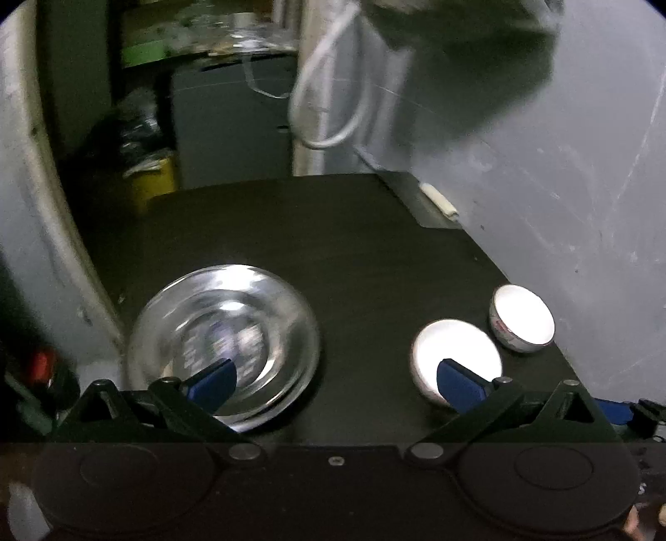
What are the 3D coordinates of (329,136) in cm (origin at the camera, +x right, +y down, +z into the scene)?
(-2.1, -37.2, 70.2)

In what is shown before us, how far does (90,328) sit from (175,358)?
913 millimetres

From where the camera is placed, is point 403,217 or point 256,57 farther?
point 256,57

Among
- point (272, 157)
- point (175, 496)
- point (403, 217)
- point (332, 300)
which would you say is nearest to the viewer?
point (175, 496)

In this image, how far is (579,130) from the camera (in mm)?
229

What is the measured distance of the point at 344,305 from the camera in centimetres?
32.3

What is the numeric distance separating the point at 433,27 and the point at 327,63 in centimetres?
38.7

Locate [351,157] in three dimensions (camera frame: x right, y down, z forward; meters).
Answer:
(0.036, -0.335, 0.751)

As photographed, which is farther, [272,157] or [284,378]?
[272,157]

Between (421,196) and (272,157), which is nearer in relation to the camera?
(421,196)

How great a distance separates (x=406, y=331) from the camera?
1.013 feet

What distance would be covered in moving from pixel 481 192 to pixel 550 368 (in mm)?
262

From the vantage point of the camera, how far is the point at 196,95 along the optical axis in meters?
0.782

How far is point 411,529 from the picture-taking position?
1.47 inches

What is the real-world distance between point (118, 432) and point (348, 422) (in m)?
0.207

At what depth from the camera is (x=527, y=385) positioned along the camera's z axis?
0.275 m

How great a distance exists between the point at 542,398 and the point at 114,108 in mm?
1870

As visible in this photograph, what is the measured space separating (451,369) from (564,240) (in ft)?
0.947

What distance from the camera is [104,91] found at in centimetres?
107.3

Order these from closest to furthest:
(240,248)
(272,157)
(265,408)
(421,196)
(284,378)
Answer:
(265,408) < (284,378) < (240,248) < (421,196) < (272,157)

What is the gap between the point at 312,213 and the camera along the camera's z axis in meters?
0.428

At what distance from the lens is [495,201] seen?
384mm

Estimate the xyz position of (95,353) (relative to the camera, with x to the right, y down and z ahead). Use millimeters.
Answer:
(-913, 247, 893)
